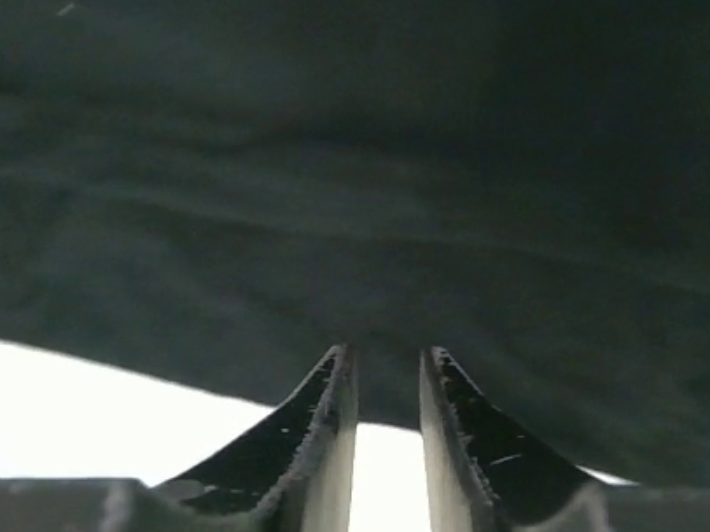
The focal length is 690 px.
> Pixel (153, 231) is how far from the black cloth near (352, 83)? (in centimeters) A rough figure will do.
Approximately 10 cm
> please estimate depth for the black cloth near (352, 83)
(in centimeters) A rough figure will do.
Approximately 17 cm
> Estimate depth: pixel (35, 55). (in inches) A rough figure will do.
Approximately 8 in
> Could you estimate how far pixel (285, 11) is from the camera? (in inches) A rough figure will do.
Approximately 7 in
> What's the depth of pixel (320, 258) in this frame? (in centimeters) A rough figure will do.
Approximately 22 cm
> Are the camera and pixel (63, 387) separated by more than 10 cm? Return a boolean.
True
